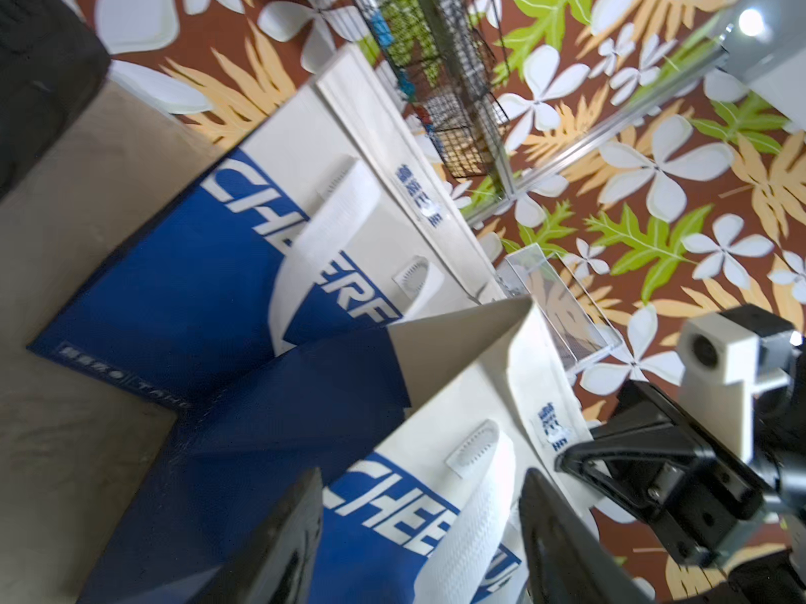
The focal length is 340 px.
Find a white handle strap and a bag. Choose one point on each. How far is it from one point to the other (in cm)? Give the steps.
White handle strap: pixel (450, 577), depth ≈ 14.5 cm
Bag: pixel (225, 286), depth ≈ 22.5 cm
Offset in the image plane ≈ 18.7 cm
Depth offset = 22.5 - 14.5 = 8.0 cm
Total distance = sqrt(offset in the image plane^2 + depth offset^2) = sqrt(18.7^2 + 8.0^2) = 20.3 cm
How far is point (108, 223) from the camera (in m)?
0.303
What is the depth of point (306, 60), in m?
0.488
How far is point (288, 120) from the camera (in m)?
0.193
